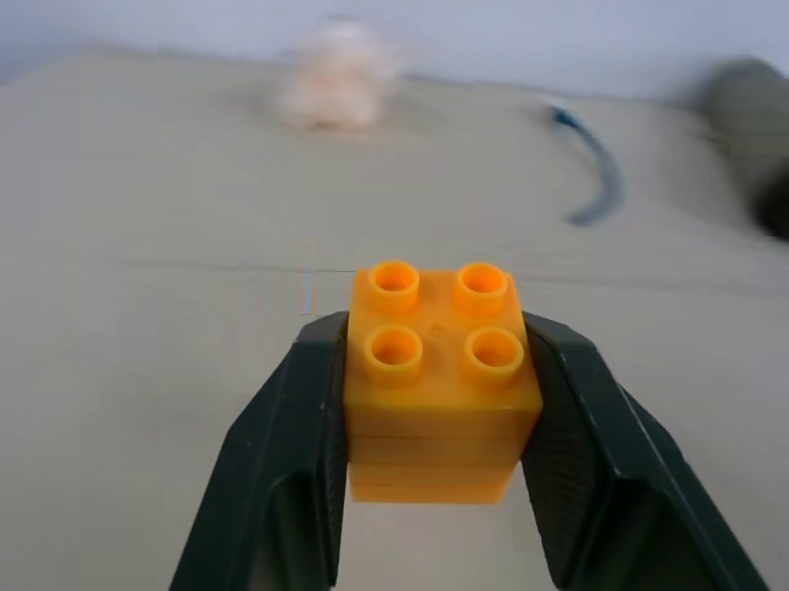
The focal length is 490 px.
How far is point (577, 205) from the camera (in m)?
0.334
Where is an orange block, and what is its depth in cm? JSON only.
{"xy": [434, 382], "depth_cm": 7.7}
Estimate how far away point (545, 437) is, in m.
0.074
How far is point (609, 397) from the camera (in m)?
0.066
